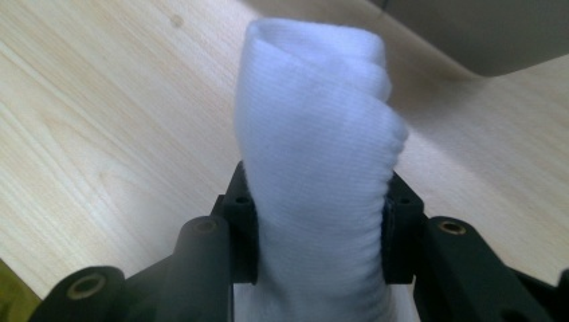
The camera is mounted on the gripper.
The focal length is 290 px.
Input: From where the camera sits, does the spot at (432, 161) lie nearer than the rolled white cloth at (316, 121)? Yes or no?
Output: No.
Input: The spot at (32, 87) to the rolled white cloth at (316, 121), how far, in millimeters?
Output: The distance separating the spot at (32, 87) and the rolled white cloth at (316, 121) is roughly 158 mm.
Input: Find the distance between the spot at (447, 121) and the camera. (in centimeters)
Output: The spot at (447, 121) sits 12.3 cm from the camera.
